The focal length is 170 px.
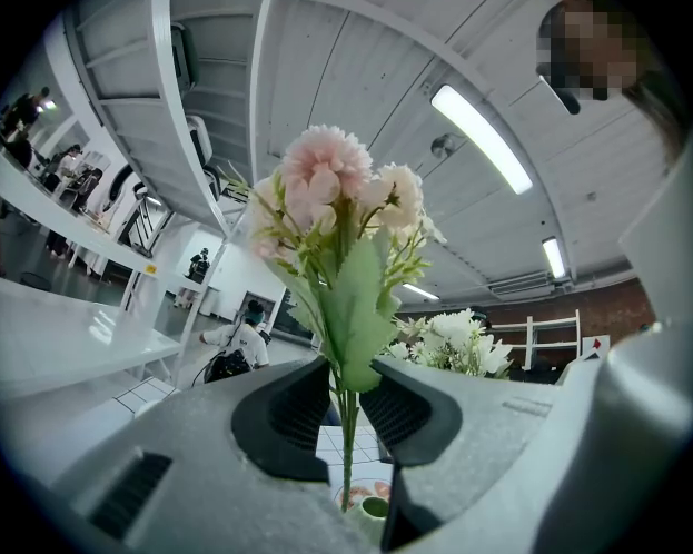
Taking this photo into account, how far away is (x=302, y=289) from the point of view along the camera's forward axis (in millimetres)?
99

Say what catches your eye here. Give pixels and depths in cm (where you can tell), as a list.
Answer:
- green stems (348, 436)
- pink blooms (337, 198): 9.8 cm

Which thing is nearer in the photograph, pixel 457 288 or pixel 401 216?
pixel 401 216

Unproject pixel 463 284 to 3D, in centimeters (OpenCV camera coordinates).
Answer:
(289.3, 19.0, 369.1)

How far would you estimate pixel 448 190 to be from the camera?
5.873 ft

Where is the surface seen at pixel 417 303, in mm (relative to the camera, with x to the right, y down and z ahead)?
(2056, 760, 4622)

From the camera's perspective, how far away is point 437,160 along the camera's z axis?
58.47 inches

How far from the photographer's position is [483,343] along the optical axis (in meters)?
0.205

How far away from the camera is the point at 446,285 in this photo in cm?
403.1

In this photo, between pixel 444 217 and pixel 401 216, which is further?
pixel 444 217

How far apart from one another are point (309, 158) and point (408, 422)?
158 mm

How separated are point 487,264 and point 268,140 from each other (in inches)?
170.82

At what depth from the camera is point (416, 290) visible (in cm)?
416.8

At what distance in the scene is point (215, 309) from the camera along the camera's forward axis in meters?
3.768

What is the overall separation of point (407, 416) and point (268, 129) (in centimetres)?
261.0

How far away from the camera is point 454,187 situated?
67.57 inches

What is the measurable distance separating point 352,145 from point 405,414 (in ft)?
0.521

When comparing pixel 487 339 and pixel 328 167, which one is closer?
pixel 328 167
